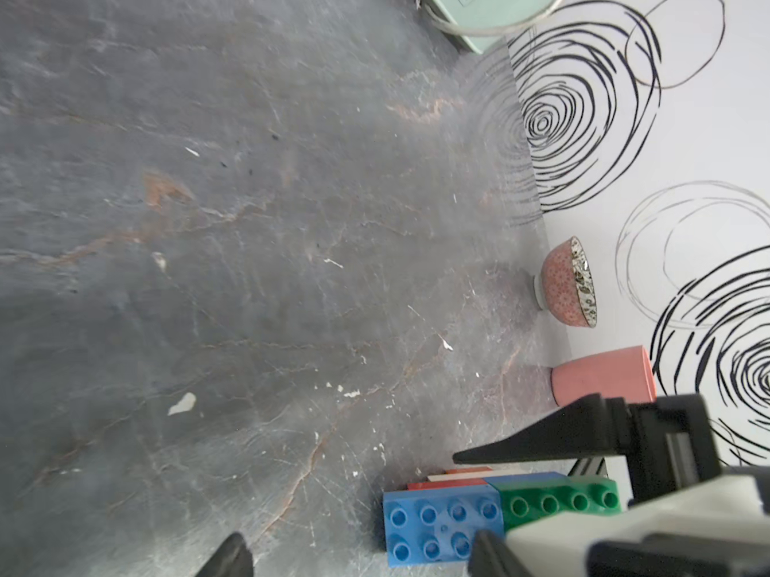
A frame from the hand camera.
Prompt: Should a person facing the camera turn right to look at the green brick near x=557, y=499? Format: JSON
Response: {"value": "no"}

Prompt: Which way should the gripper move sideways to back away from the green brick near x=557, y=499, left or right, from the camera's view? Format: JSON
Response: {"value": "left"}

